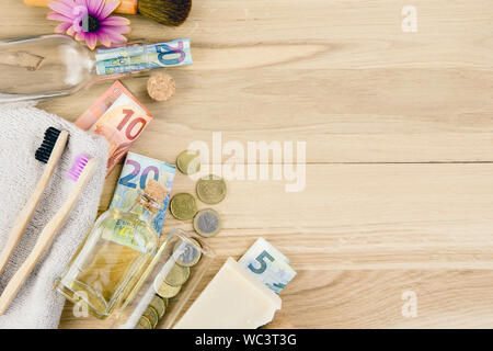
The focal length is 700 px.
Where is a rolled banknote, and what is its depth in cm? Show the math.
Location: (142, 57)
Edge pixels: (96, 63), (190, 51)
Span in the image = √((190 − 96)² + (63 − 51)²) = 95 px
Real span ≈ 7.5 cm
Distance from the camera = focal length × real span / span in the image = 700 × 7.5 / 95 = 55.3 cm
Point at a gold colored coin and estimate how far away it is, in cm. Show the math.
Location: (211, 189)
Edge pixels: (196, 188), (226, 191)
Span in the image = √((226 − 196)² + (191 − 188)²) = 30 px
Real span ≈ 2.4 cm
Distance from the camera = focal length × real span / span in the image = 700 × 2.4 / 30 = 56.0 cm
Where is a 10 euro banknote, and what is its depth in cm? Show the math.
Location: (116, 121)
Edge pixels: (109, 173), (117, 81)
Span in the image = √((117 − 109)² + (173 − 81)²) = 92 px
Real span ≈ 7.4 cm
Distance from the camera = focal length × real span / span in the image = 700 × 7.4 / 92 = 56.3 cm
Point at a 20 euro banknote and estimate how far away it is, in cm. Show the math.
Location: (139, 181)
Edge pixels: (142, 156), (156, 231)
Span in the image = √((156 − 142)² + (231 − 156)²) = 76 px
Real span ≈ 6.2 cm
Distance from the camera = focal length × real span / span in the image = 700 × 6.2 / 76 = 57.1 cm
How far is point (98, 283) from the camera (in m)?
0.548
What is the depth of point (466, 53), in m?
0.585
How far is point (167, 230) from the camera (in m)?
0.573
